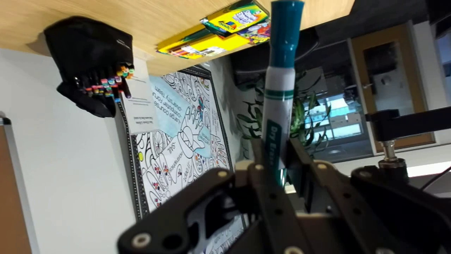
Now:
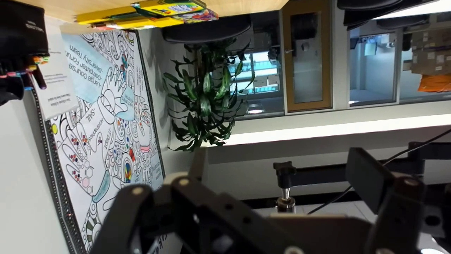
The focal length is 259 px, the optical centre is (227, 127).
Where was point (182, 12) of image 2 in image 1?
[247, 24]
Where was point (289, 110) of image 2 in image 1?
[378, 150]
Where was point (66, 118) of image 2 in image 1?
[150, 148]
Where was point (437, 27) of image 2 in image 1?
out of view
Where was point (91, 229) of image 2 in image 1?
out of view
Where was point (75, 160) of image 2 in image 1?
[157, 188]
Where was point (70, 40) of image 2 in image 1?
[156, 81]
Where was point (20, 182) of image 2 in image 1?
[110, 201]
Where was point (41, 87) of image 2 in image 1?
[127, 97]
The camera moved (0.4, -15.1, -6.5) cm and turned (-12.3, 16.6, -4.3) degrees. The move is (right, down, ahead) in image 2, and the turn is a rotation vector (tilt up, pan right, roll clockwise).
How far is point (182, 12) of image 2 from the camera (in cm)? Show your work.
In image 1: (247, 24)
Lens distortion: small
Without the rotation = (247, 24) rotated by (12.3, -16.6, 4.3) degrees = (180, -51)
Shift in y = -51 − 12 = -63 px
Pixels from centre = -51 − 127 = -178 px
Depth = (focal length × move down − pixels from centre × move ahead) / shift = (259 × (-15.1) − (-178) × (-6.5)) / (-63) = (-3910.9 − 1157) / (-63) = -5067.9 / (-63) = 80.4 cm
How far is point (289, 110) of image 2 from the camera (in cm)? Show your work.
In image 1: (378, 150)
Lens distortion: small
Without the rotation = (378, 150) rotated by (12.3, -16.6, 4.3) degrees = (290, 102)
Shift in y = 102 − 110 = -8 px, too small to triangulate
Estimated depth ≈ 509.9 cm
